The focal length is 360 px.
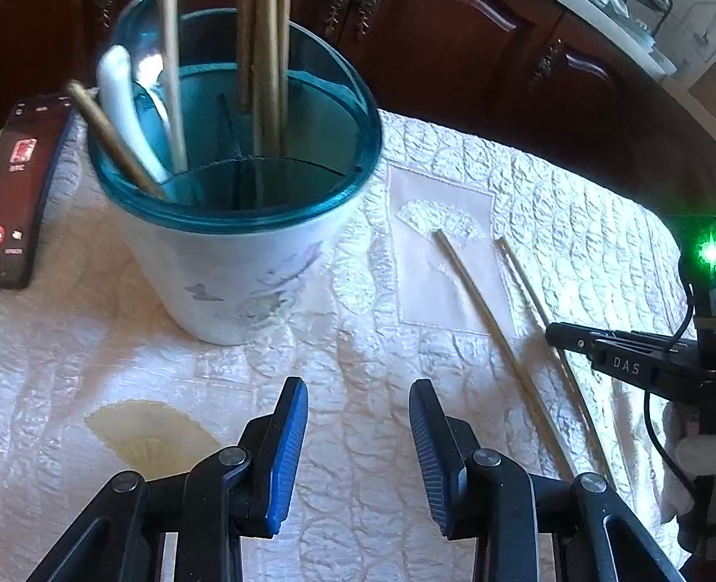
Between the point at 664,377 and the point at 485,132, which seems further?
the point at 485,132

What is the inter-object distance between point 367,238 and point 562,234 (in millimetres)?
209

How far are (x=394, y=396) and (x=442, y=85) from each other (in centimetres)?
65.4

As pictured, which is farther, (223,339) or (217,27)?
(223,339)

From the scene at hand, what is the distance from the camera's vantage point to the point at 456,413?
20.9 centimetres

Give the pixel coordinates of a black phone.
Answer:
(17,196)

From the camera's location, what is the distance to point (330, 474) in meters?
0.170

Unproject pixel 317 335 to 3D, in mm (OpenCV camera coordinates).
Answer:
(-24, 26, 212)

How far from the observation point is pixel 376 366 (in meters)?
0.210

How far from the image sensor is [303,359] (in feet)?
0.663

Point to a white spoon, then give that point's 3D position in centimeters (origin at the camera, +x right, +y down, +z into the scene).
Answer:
(123,102), at (-8.4, -6.9, 9.8)

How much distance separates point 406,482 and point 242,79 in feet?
0.738

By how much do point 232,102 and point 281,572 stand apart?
23.4cm

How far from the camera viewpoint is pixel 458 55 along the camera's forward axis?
0.575 m

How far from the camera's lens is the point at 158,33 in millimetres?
101

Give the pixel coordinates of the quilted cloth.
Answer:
(38, 367)

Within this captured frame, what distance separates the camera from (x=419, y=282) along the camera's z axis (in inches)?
10.01

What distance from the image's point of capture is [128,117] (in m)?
0.105

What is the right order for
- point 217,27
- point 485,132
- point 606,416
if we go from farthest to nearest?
point 485,132 > point 606,416 > point 217,27

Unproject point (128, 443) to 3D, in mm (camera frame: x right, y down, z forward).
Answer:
(-116, 76, 146)
